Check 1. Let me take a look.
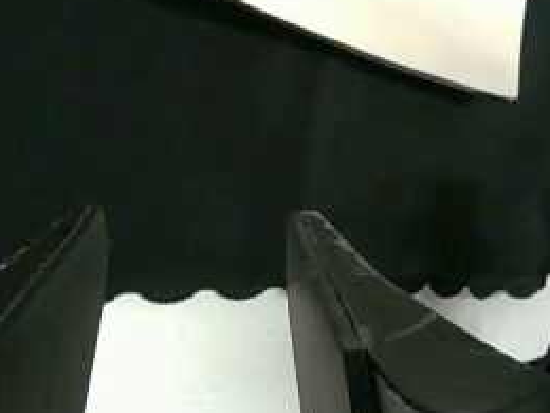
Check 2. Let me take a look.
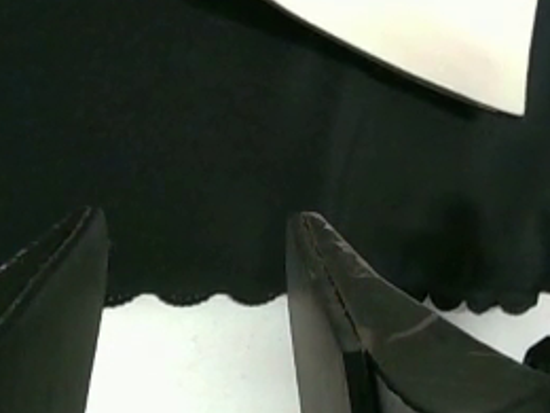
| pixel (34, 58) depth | 258 mm |
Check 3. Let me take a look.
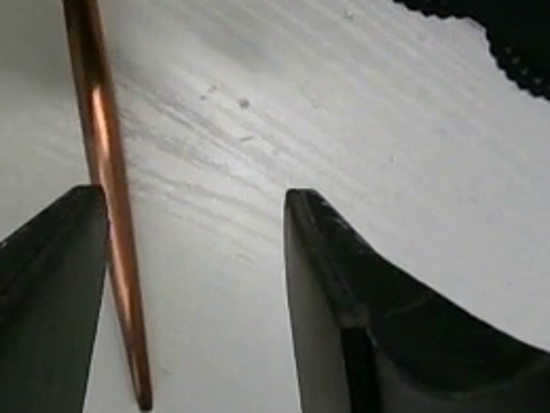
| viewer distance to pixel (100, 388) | 213 mm |
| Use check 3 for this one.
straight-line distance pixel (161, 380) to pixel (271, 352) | 29 mm |
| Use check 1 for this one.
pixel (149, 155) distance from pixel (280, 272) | 90 mm |
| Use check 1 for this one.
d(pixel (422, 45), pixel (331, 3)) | 62 mm |
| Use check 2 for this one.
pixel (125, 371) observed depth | 319 mm |
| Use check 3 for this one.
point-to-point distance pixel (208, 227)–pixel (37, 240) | 72 mm |
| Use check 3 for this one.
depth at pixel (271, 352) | 214 mm |
